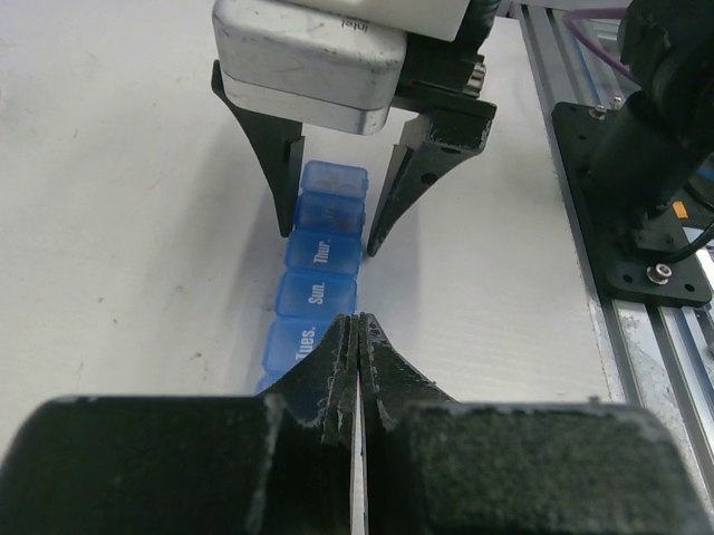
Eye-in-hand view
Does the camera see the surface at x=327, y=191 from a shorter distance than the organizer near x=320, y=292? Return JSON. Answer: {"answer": false}
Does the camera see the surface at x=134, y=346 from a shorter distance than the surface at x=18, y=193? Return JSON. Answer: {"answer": true}
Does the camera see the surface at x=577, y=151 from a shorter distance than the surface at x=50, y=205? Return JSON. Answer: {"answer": false}
